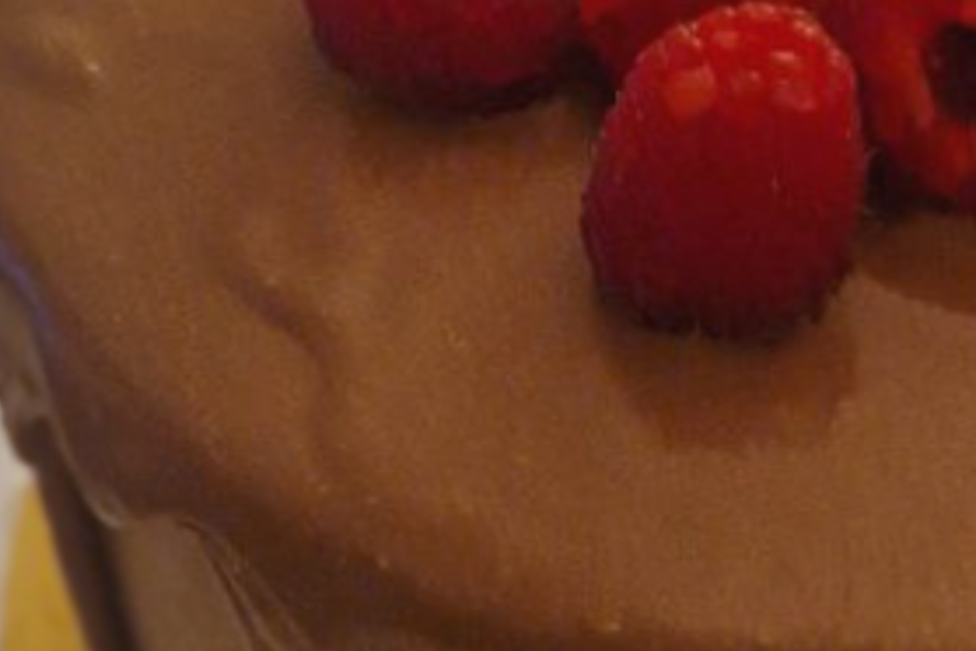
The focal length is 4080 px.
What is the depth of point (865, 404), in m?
0.292
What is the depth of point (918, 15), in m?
0.289
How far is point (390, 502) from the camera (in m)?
0.285
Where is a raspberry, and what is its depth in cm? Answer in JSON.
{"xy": [729, 173], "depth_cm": 28.1}
